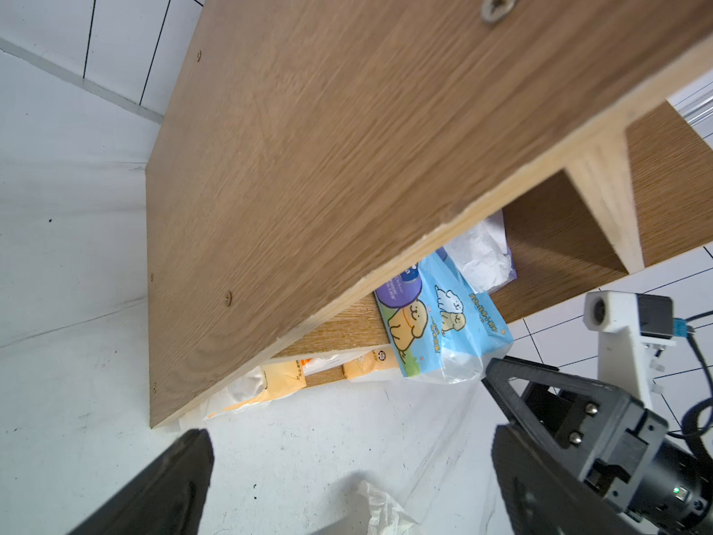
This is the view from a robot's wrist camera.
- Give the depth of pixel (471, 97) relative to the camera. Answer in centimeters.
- Approximately 7.6 cm.
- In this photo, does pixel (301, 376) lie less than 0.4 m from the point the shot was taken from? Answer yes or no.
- Yes.
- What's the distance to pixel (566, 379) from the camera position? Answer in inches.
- Approximately 8.3 in.
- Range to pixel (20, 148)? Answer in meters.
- Approximately 0.253 m.
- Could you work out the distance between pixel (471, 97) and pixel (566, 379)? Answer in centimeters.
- Approximately 20.8 cm.
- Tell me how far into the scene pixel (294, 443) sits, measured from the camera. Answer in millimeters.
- Approximately 314 mm.
